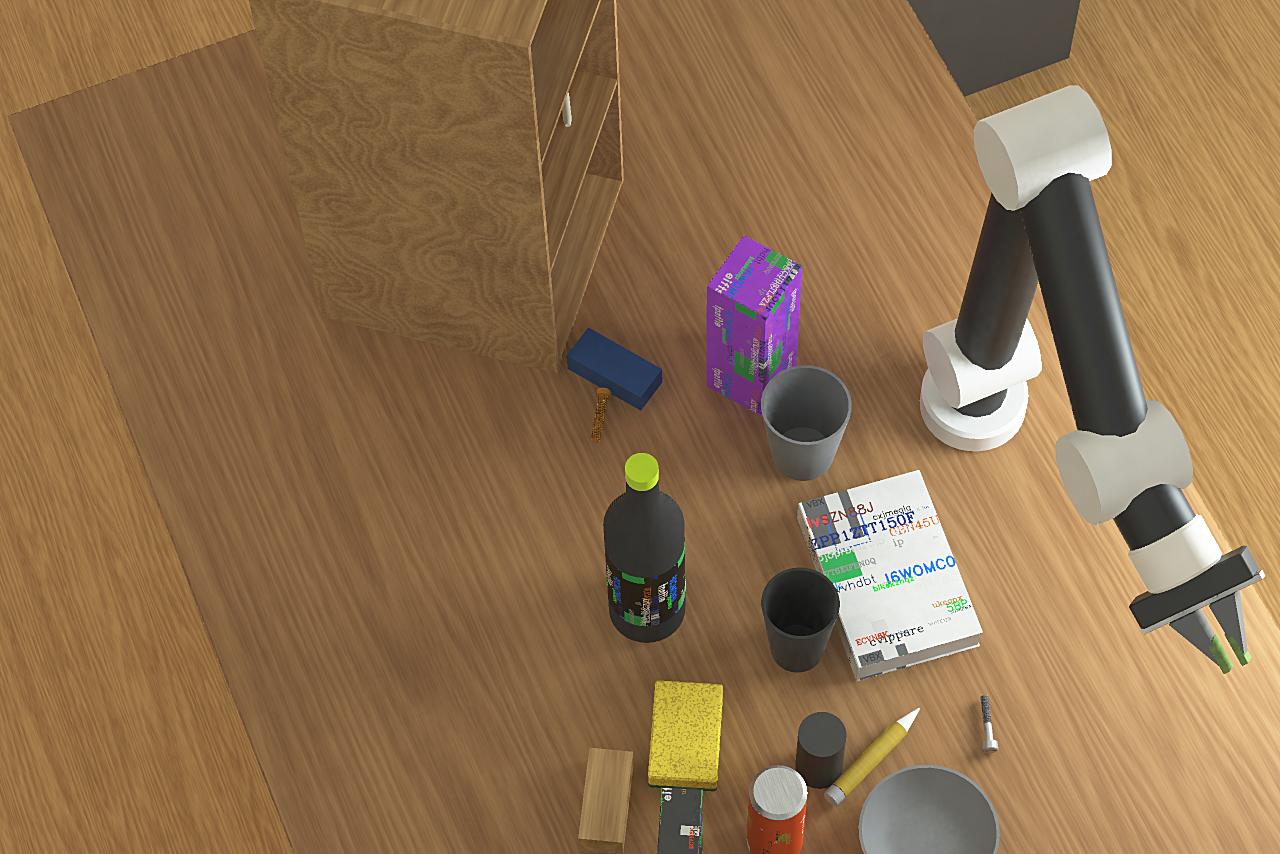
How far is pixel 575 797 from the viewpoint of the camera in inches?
105.49

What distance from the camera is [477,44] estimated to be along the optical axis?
2.418 metres

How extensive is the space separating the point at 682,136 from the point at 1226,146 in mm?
1102

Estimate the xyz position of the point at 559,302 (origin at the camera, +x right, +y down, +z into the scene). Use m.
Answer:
(-0.084, -0.131, 2.935)

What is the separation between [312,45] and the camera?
98.12 inches

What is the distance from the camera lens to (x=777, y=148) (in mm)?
3029

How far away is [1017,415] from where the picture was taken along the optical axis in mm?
2829

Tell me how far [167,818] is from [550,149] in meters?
1.078

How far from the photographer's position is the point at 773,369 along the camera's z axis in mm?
2821

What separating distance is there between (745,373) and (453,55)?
1.751ft

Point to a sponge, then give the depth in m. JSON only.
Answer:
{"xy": [685, 735], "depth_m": 2.679}

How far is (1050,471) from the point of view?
9.307 feet

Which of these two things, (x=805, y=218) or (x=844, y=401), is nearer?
(x=844, y=401)

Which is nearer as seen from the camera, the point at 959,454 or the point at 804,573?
the point at 804,573

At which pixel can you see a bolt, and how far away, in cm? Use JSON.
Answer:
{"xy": [987, 724], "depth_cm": 269.5}

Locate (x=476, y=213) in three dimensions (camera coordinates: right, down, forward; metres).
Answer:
(-0.156, -0.204, 2.666)

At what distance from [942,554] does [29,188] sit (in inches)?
64.30

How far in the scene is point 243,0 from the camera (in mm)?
3985
